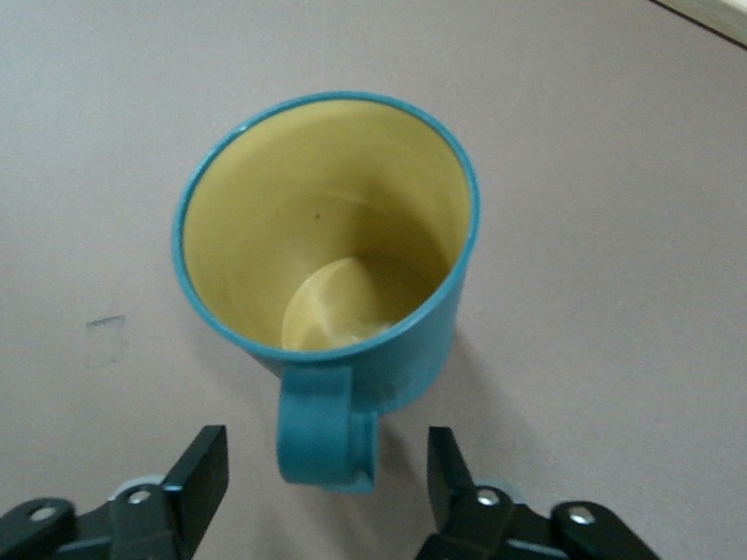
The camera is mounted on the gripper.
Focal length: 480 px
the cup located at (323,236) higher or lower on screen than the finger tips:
Higher.
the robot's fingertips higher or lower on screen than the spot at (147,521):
Higher.
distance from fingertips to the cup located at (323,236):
9.2 centimetres.
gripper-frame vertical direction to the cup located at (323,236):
Up.
